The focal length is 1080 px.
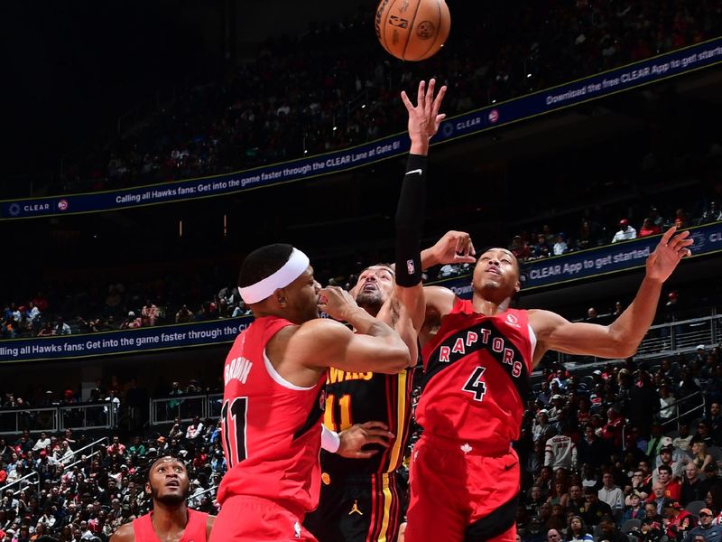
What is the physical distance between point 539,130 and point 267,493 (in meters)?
24.3

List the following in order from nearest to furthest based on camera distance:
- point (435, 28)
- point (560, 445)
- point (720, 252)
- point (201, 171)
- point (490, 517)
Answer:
point (490, 517)
point (435, 28)
point (560, 445)
point (720, 252)
point (201, 171)

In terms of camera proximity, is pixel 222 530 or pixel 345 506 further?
pixel 345 506

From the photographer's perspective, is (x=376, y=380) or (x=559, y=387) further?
(x=559, y=387)

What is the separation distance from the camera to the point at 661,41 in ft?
74.9

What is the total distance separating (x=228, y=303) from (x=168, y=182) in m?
4.56

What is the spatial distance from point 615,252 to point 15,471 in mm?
14152

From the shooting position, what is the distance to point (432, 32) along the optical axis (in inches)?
416

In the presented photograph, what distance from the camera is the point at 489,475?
5.39 meters

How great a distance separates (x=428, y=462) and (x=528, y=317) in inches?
41.2

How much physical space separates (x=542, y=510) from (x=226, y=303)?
1726cm

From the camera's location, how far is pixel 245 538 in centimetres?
416

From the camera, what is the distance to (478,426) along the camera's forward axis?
5.47 metres

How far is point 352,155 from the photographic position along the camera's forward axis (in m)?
28.4

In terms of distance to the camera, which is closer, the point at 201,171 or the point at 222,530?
the point at 222,530

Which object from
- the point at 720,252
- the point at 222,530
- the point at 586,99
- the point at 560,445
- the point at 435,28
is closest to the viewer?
the point at 222,530

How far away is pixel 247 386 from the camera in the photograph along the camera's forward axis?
4355mm

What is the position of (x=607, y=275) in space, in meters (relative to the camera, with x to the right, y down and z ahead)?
(5.01, 0.10, 21.88)

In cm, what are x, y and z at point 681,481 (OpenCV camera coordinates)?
(388, 255, 1304)

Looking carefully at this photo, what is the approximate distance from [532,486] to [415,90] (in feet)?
52.9

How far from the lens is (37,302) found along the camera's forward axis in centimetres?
3322

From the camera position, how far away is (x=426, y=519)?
17.4 ft

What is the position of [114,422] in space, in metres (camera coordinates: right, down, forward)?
(-6.27, 3.84, 27.38)
